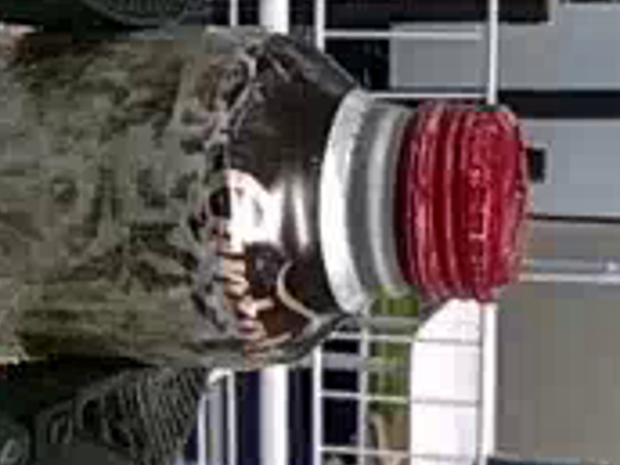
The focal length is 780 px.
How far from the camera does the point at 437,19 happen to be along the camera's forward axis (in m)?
1.519

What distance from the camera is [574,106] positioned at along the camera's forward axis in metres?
1.175

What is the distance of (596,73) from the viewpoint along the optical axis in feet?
6.157

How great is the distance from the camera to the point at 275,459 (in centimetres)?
35.9

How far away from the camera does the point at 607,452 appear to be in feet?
6.382

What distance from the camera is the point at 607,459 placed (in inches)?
76.69

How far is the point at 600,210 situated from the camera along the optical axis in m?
1.913
